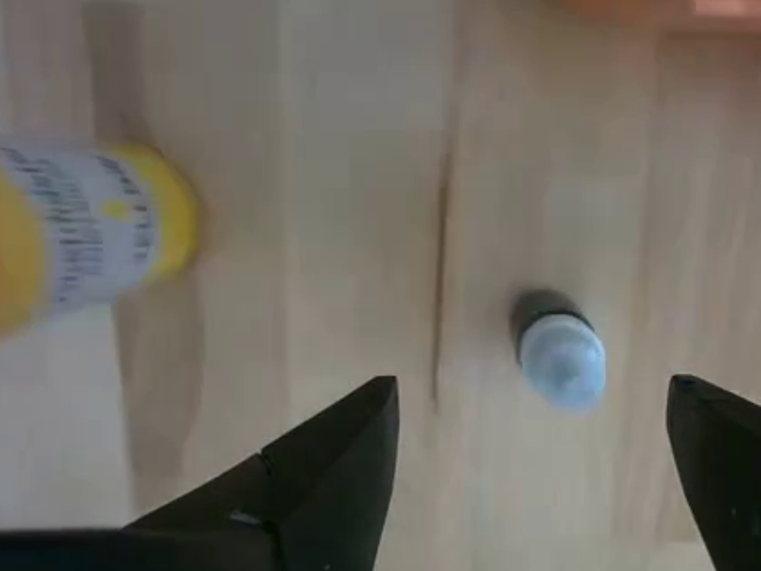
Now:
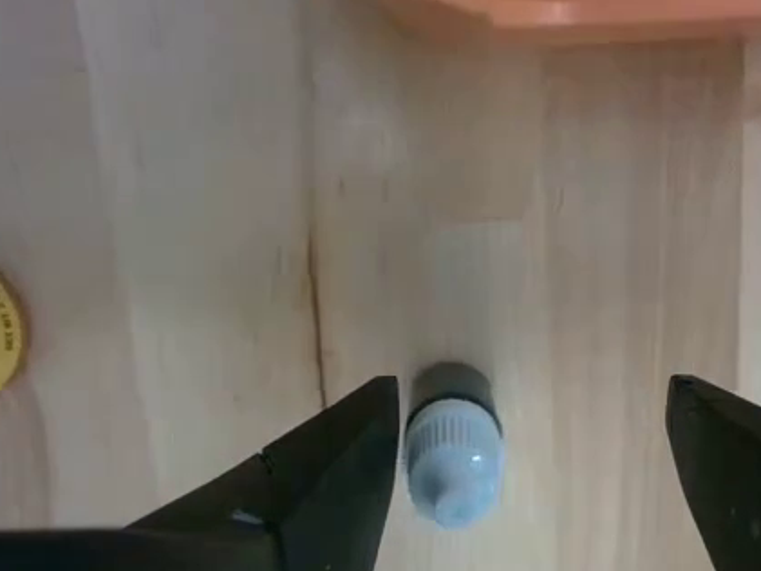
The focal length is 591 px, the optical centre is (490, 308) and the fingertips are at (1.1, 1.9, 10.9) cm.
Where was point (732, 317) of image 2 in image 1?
out of view
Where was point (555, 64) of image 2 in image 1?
[668, 44]
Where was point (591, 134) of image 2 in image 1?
[697, 107]
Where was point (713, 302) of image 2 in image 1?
out of view
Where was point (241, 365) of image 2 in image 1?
[372, 278]
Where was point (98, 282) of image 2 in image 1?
[264, 193]
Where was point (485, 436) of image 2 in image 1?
[594, 342]
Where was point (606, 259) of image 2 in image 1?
[692, 215]
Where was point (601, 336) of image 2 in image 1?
[678, 282]
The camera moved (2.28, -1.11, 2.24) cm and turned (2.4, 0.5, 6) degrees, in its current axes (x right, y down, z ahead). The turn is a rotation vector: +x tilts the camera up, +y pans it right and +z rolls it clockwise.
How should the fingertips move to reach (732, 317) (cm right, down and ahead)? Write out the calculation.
Same point in image 1: out of view, so can't triangulate
Depth ≈ 13.4 cm
Right of the camera = (x - centre x) · depth / focal length = (732 - 490) · 13.4 / 591 = 5.5 cm
Down from the camera = (y - centre y) · depth / focal length = (317 - 308) · 13.4 / 591 = 0.2 cm
Offset = (right, down, depth) - fingertips = (5.5, 0.2, 13.4) - (1.1, 1.9, 10.9) = (4.4, -1.7, 2.5) cm
Between the fingers? no
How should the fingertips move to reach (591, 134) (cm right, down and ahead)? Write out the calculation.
Same point in image 1: (697, 107)
Lens distortion: small
Without the rotation = (697, 107) rotated by (-2.4, -0.5, -6) degrees = (668, 115)
Disparity in x = 668 - 591 = 77 px
Pixels from centre = 668 - 490 = 178 px
Depth = (focal length · move right - pixels from centre · move ahead) / disparity = (591 · 2.28 - 178 · 2.24) / 77 = (1347.48 - 398.72) / 77 = 948.76 / 77 = 12.3 cm
Right of the camera = (x - centre x) · depth / focal length = (591 - 490) · 12.3 / 591 = 2.1 cm
Down from the camera = (y - centre y) · depth / focal length = (134 - 308) · 12.3 / 591 = -3.6 cm
Offset = (right, down, depth) - fingertips = (2.1, -3.6, 12.3) - (1.1, 1.9, 10.9) = (1.0, -5.5, 1.4) cm
Between the fingers? no
